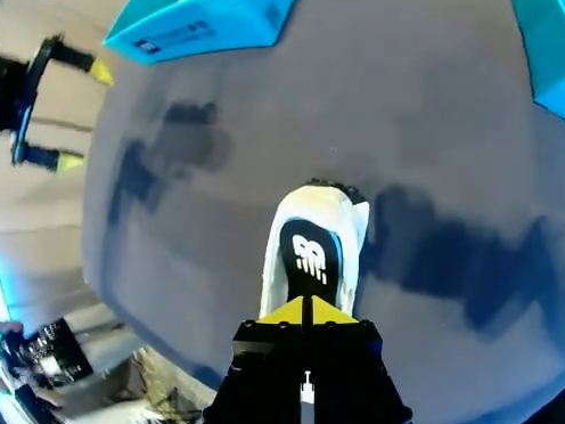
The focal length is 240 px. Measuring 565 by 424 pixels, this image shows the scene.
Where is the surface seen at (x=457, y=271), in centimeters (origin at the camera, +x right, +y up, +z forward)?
(21.2, -7.5, 23.0)

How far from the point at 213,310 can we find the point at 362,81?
16.05 inches

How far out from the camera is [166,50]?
35.4cm

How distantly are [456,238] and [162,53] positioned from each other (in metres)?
0.59

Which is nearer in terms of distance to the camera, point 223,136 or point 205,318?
point 223,136

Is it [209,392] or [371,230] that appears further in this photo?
[209,392]

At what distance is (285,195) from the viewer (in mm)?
309

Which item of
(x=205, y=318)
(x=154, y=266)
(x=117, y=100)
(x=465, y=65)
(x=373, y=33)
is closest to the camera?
(x=465, y=65)

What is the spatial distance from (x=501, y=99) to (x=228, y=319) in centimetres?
52.3

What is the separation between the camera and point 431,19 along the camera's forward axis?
0.22m

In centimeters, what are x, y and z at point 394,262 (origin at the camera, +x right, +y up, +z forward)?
(13.3, -6.2, 26.1)

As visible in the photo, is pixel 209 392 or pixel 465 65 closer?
pixel 465 65

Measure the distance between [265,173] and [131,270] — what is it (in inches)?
15.38

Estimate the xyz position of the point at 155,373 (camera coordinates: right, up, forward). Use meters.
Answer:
(-1.282, -1.541, 1.695)

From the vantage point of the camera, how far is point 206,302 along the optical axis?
0.37 m

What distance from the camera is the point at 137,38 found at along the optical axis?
11.66 inches

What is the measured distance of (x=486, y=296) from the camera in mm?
212

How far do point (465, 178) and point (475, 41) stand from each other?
22.2cm

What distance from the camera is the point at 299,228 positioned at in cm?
20.6

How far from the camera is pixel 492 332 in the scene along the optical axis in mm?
204

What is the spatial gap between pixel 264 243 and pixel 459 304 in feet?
0.90

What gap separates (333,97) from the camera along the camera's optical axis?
0.28m

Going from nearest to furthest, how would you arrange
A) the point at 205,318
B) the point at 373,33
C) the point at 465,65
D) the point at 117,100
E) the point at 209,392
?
the point at 465,65
the point at 373,33
the point at 205,318
the point at 117,100
the point at 209,392
